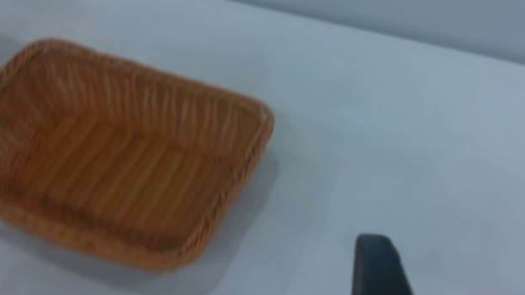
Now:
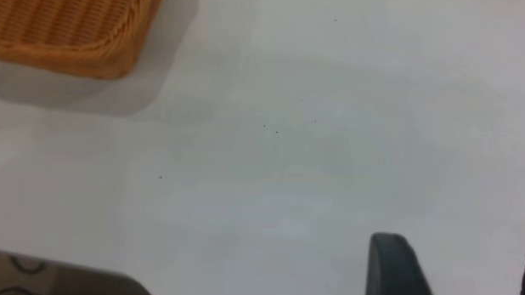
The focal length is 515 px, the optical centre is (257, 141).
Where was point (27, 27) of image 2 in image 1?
[109, 202]
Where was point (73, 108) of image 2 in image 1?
[135, 292]
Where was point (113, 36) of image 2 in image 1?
[185, 250]
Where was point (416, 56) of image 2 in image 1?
[484, 291]
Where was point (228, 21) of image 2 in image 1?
[295, 220]
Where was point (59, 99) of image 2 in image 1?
[123, 279]
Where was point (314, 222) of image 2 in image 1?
out of view
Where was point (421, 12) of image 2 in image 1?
[492, 241]
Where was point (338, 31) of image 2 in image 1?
[404, 248]
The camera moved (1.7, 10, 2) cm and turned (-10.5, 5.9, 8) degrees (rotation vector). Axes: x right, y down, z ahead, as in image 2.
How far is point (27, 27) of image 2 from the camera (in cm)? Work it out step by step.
Match in image 1: (109, 202)
Lens distortion: small
Without the rotation = (109, 202) rotated by (10.5, -5.9, -8) degrees = (55, 132)
Parallax in y = 132 - 27 = 105 px
Pixels from centre = 132 - 141 = -9 px
Depth = (focal length × move down - pixels from centre × move ahead) / parallax = (515 × 10 - (-9) × 2) / 105 = (5150 - (-18)) / 105 = 5168 / 105 = 49.2 cm
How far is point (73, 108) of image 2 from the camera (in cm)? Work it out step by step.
Match in image 1: (135, 292)
Lens distortion: small
Without the rotation = (135, 292) rotated by (10.5, -5.9, -8) degrees = (99, 215)
Parallax in y = 215 - 108 = 107 px
Pixels from centre = 215 - 141 = 74 px
Depth = (focal length × move down - pixels from centre × move ahead) / parallax = (515 × 10 - 74 × 2) / 107 = (5150 - 148) / 107 = 5002 / 107 = 46.7 cm
